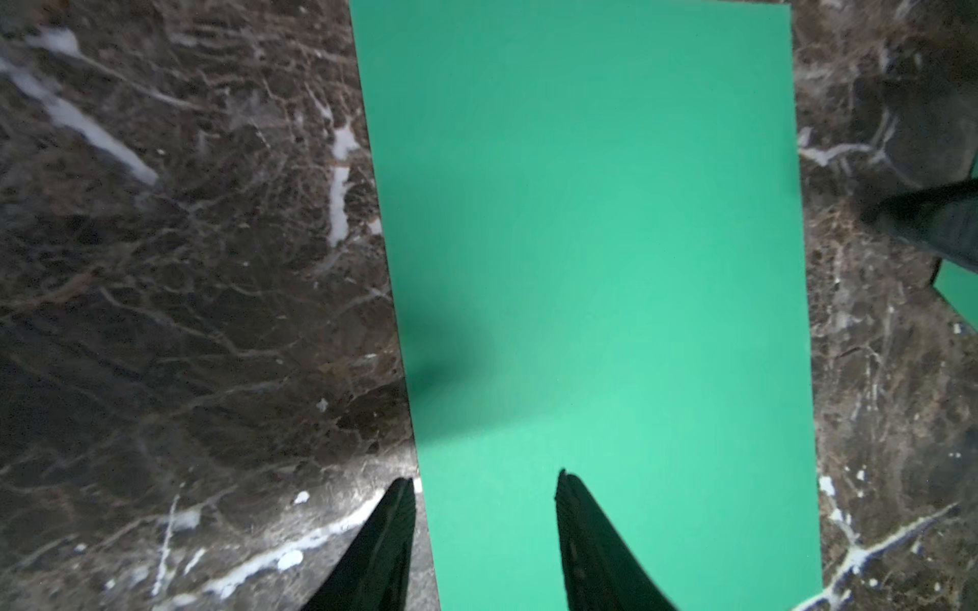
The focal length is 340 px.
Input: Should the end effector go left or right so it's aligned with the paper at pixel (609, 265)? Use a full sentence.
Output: With the gripper as reference, the paper at pixel (609, 265) sits to the right.
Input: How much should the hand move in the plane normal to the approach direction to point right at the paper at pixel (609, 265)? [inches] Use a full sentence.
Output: The sideways and vertical offset from the gripper's axis to the paper at pixel (609, 265) is 2.2 inches right and 1.3 inches up.
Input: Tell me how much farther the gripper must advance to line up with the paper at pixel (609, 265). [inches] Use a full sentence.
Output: Along the gripper's pointing direction, the paper at pixel (609, 265) lies ahead of the fingertips by 3.0 inches.
